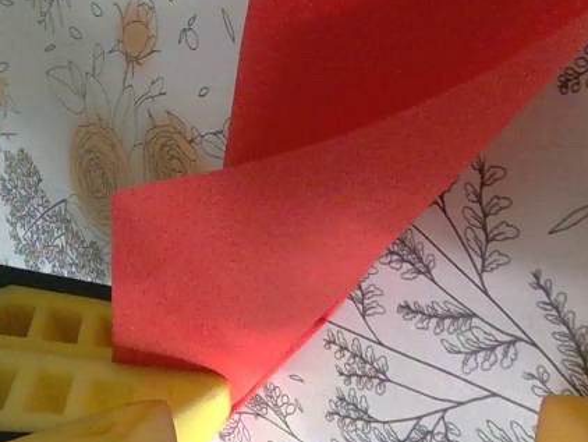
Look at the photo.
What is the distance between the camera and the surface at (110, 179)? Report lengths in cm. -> It's about 18.5 cm away.
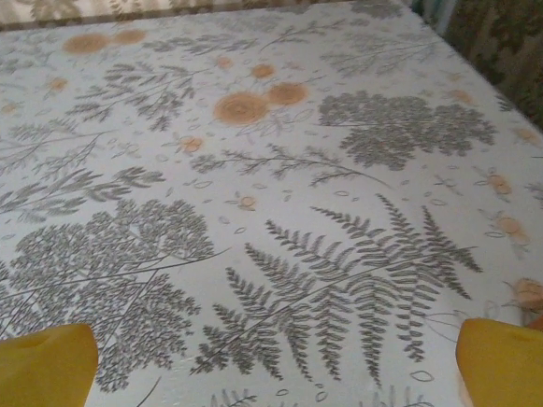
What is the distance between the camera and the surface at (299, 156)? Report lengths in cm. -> It's about 25.1 cm away.
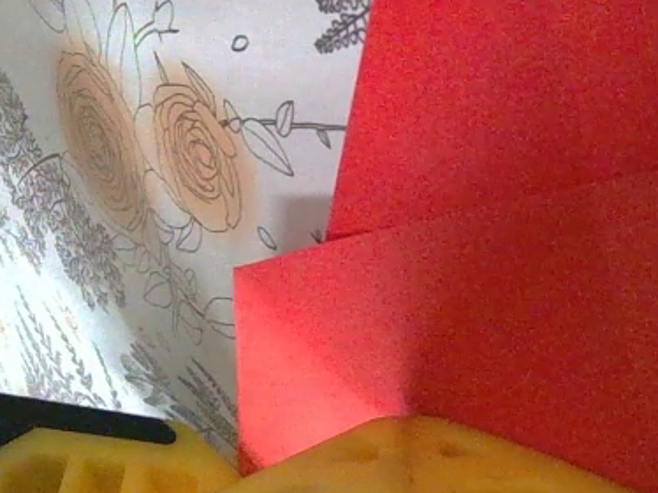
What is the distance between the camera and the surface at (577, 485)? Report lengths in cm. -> It's about 6.9 cm away.
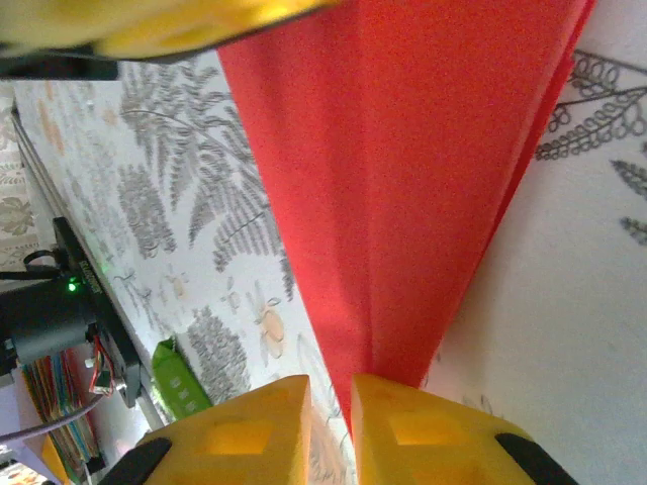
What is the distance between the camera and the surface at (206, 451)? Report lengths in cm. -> It's about 6.1 cm away.
